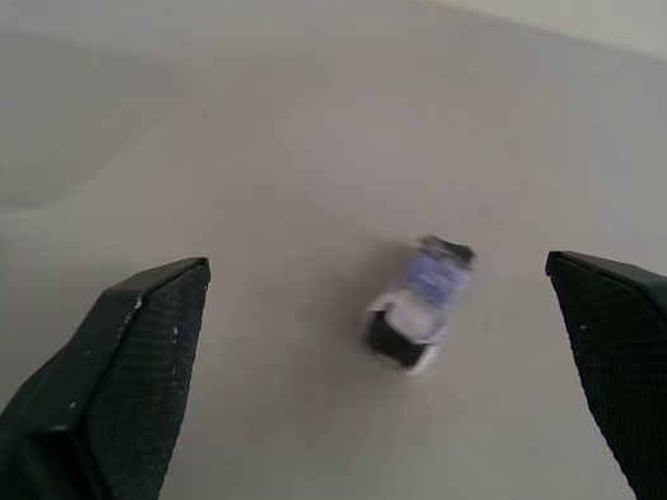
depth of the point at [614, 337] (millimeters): 79
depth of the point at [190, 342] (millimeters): 91
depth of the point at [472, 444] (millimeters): 111
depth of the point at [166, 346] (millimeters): 79
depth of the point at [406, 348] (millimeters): 131
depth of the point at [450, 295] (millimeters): 140
